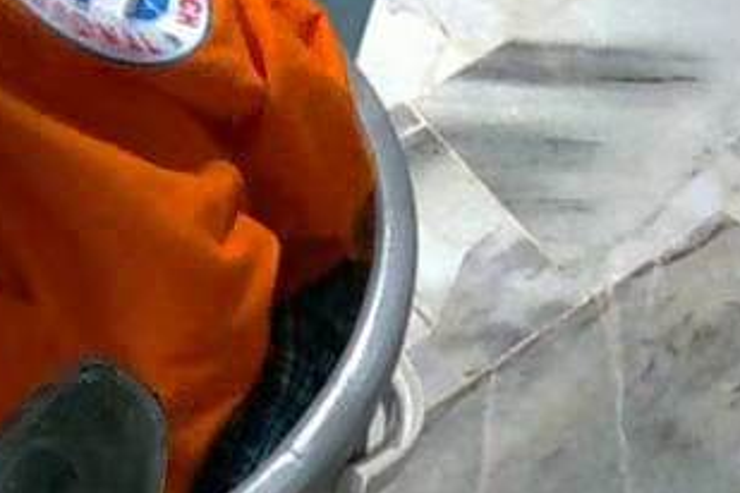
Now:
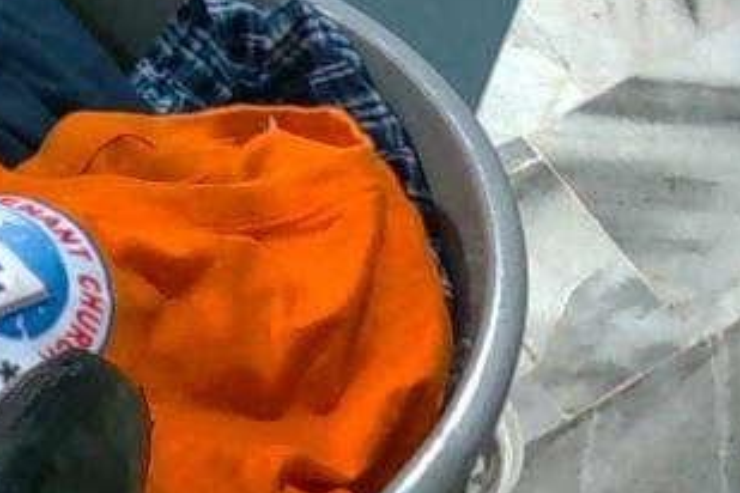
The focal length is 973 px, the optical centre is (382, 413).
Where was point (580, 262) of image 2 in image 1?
[470, 225]
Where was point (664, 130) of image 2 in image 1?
[544, 92]
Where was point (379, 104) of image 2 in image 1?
hidden
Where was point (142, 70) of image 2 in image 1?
out of view
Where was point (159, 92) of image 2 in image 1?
hidden
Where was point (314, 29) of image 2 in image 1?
out of view
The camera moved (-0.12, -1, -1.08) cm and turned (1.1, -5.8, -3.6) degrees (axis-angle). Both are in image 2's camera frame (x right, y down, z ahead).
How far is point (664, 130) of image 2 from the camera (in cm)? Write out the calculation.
Match in image 1: (544, 92)
Lens distortion: small
With the camera's turn undone = (544, 92) rotated by (-1.1, 5.8, 3.6) degrees = (666, 119)
Disparity in y = 119 − 130 = -11 px
Pixels from centre = 119 − 413 = -294 px
Depth = (focal length × move down − pixels from centre × move ahead) ÷ disparity = (973 × (-1) − (-294) × (-1.08)) ÷ (-11) = (-973 − 317.52) ÷ (-11) = -1290.52 ÷ (-11) = 117.3 cm
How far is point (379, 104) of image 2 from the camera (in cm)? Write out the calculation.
Match in image 1: hidden, so can't triangulate
Depth by eye ≈ 38.2 cm
